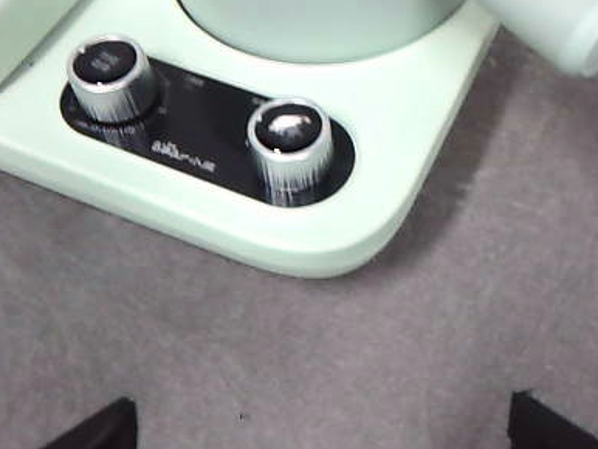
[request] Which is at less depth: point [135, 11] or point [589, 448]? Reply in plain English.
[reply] Between point [135, 11] and point [589, 448], the lens is nearest to point [589, 448].
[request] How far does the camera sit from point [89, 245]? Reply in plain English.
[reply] The distance from the camera to point [89, 245] is 13.4 inches.
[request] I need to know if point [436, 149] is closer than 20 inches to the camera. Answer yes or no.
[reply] Yes
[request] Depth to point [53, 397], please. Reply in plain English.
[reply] Looking through the camera, point [53, 397] is about 11.8 inches away.
